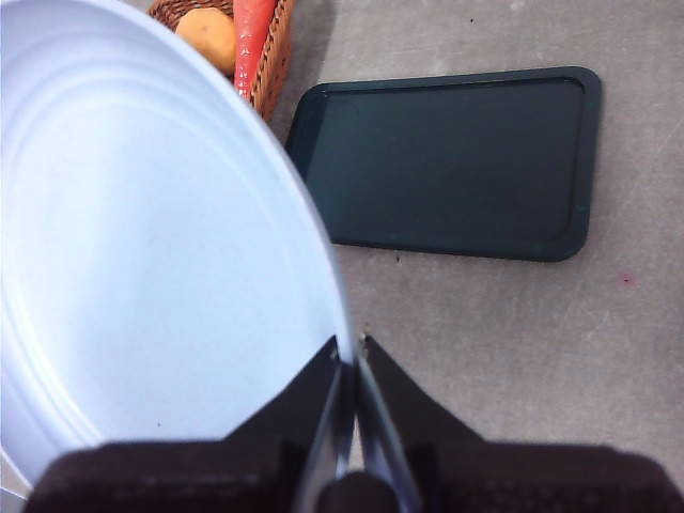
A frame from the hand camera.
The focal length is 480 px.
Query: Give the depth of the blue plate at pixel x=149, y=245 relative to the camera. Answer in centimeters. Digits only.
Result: 17.1
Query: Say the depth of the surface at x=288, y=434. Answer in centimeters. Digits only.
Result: 8.1
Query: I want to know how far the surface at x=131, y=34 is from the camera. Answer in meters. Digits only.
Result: 0.139
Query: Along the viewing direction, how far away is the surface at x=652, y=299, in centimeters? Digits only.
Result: 31.3
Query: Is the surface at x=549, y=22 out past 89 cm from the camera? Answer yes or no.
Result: no
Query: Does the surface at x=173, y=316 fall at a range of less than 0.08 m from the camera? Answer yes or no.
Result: no
